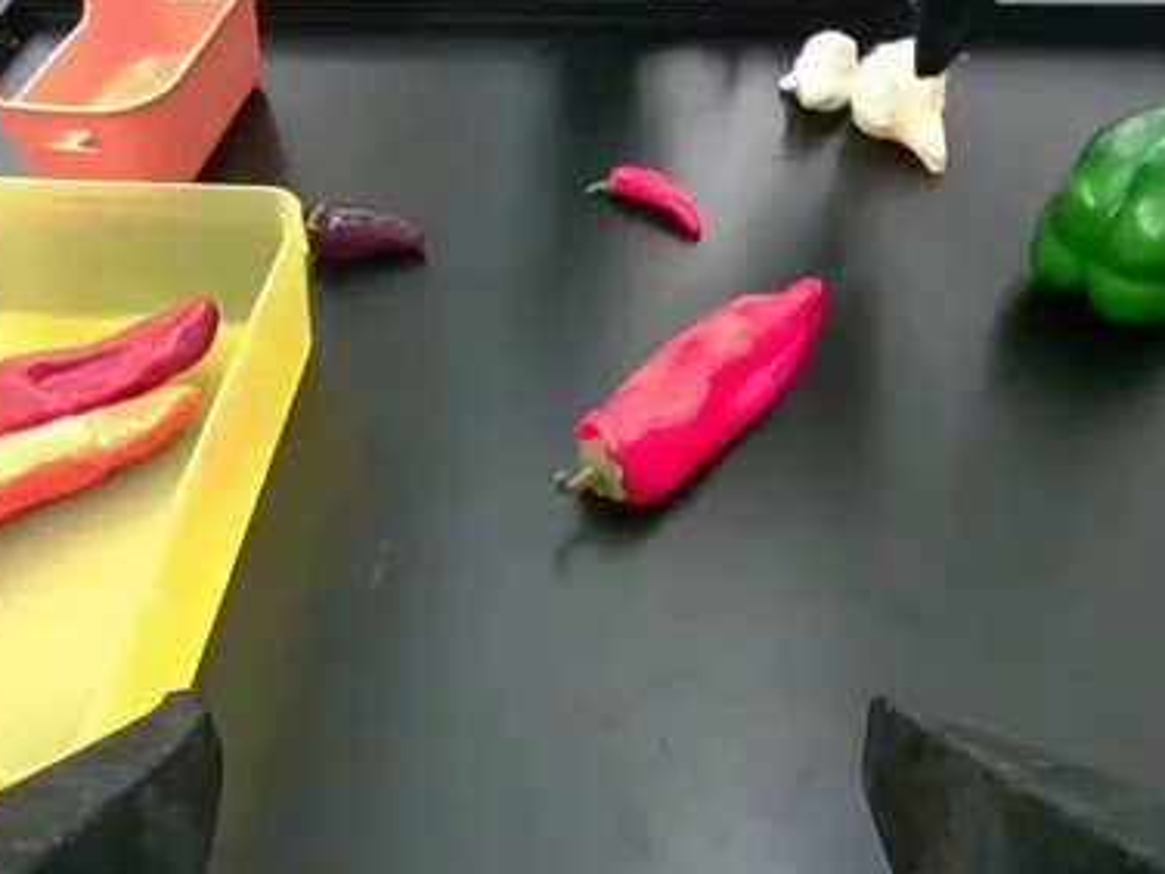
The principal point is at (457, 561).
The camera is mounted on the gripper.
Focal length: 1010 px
[request] pos of the dark red pepper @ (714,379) relative to cam, x right, y down, z forward, in centimetres
[reply] [9.5, -6.7, 37.1]
